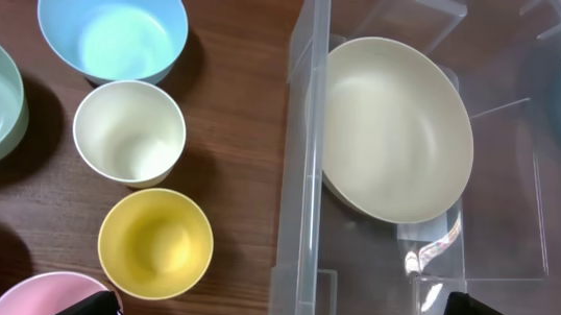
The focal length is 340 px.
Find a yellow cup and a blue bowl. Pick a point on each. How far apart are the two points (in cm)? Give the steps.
Yellow cup: at (155, 235), depth: about 30.9 cm
Blue bowl: at (119, 38), depth: about 33.5 cm
Offset across the image: about 19.8 cm
Depth offset = 33.5 - 30.9 = 2.6 cm
Distance = sqrt(offset across the image^2 + depth offset^2) = sqrt(19.8^2 + 2.6^2) = 20.0 cm
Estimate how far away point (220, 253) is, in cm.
32.6
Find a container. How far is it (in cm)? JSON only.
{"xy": [367, 272], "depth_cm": 36.8}
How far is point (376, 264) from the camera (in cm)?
37.3
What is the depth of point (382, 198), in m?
0.376
